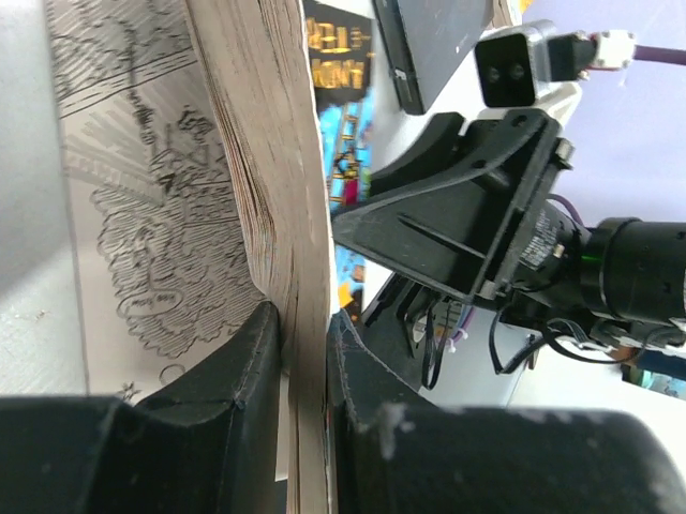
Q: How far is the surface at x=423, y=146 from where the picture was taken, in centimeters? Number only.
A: 27
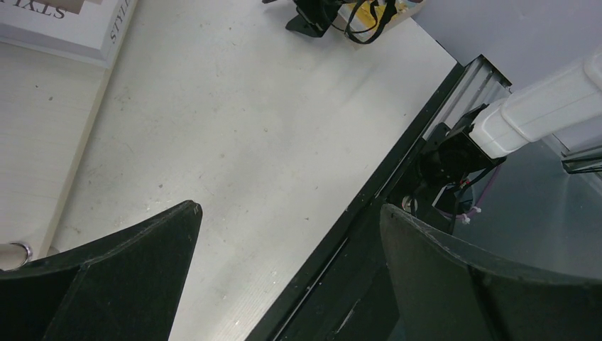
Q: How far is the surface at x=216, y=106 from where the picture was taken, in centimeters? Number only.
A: 47
